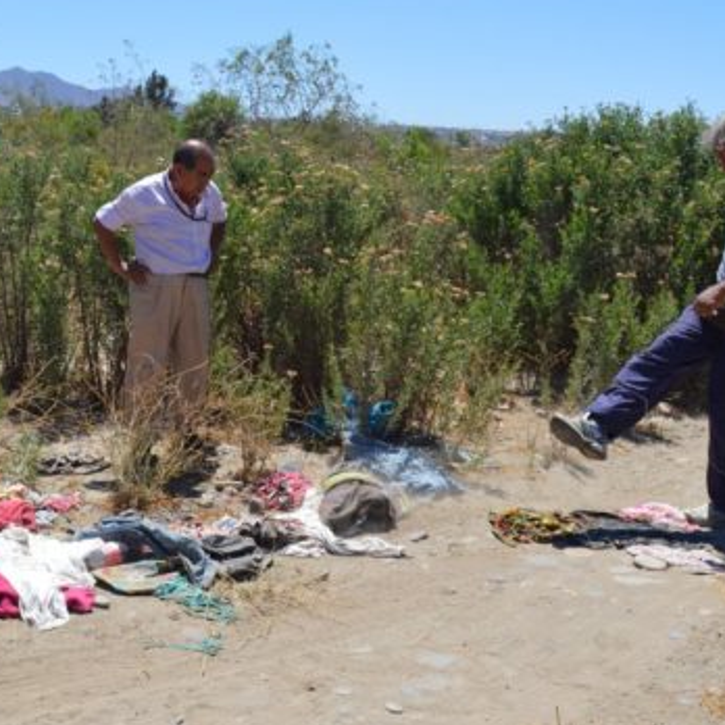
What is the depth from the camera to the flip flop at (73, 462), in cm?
633.2
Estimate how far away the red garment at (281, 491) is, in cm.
588.7
